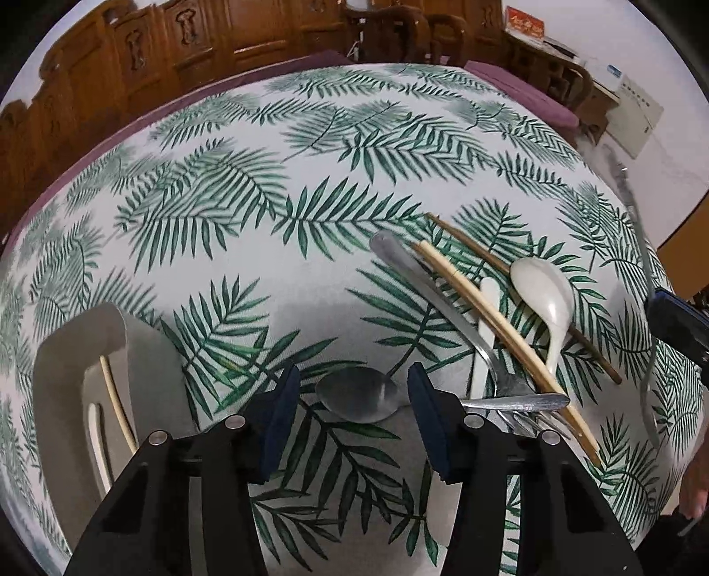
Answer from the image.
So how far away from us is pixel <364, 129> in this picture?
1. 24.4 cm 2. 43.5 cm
1
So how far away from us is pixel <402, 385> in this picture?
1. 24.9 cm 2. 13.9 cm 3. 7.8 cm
2
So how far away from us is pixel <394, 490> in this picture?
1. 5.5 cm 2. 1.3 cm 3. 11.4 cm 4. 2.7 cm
3
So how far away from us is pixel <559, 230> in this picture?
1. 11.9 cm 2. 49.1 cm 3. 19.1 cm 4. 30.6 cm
3
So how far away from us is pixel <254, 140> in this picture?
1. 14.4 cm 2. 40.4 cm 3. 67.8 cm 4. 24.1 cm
4
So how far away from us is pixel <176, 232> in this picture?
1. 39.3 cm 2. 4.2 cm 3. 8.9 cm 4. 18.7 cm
4
